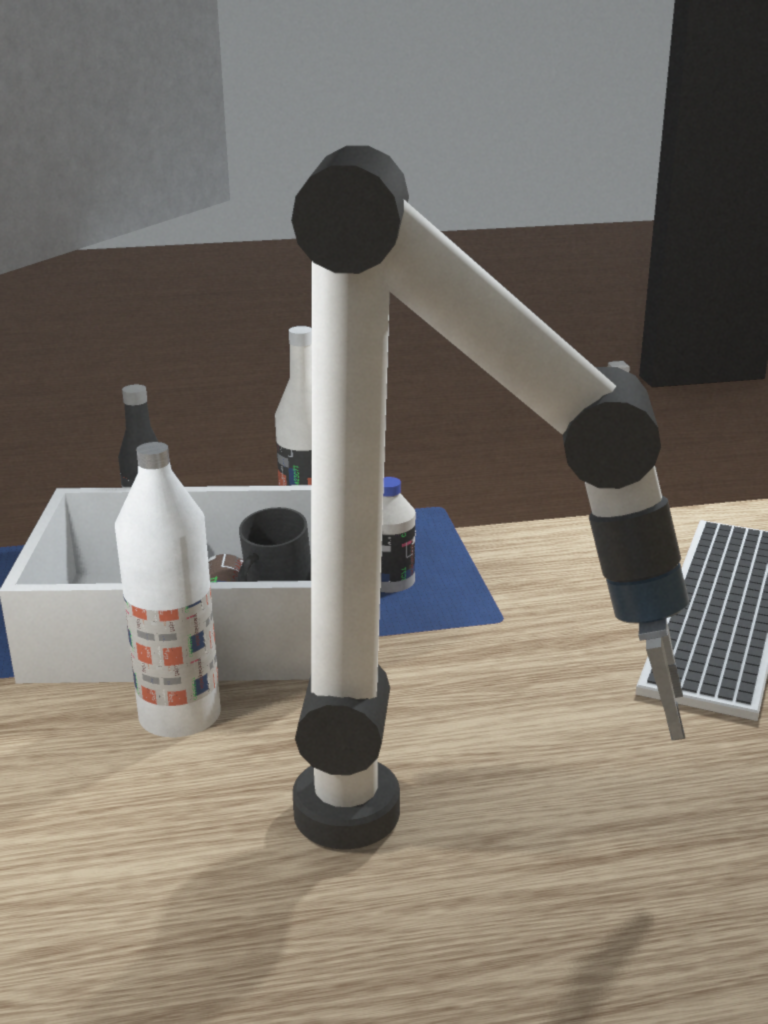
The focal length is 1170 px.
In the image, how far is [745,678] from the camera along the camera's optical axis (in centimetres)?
128.7

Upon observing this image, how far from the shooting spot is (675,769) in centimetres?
117.5

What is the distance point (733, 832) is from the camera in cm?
109.3

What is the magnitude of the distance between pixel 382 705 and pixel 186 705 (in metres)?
0.262

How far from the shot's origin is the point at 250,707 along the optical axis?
1275mm

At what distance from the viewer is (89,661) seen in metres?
1.307

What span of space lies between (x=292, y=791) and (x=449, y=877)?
6.62 inches

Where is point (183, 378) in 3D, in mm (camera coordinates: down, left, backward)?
(-455, 683, -3986)

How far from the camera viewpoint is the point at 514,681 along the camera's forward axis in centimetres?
131.5

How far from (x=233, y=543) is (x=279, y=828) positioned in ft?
1.644

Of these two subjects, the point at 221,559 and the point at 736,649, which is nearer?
the point at 736,649

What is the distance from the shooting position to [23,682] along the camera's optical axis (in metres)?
1.319

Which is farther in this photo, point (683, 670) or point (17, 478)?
point (17, 478)

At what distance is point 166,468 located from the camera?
3.710 ft

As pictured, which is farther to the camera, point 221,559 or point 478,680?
point 221,559

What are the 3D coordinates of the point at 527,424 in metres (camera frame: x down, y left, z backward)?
(-0.269, -0.440, -3.593)

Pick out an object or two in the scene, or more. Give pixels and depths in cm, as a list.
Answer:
- mug (279,556): 134.4 cm
- bottle (397,539): 146.2 cm

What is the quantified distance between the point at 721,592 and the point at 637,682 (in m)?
0.217
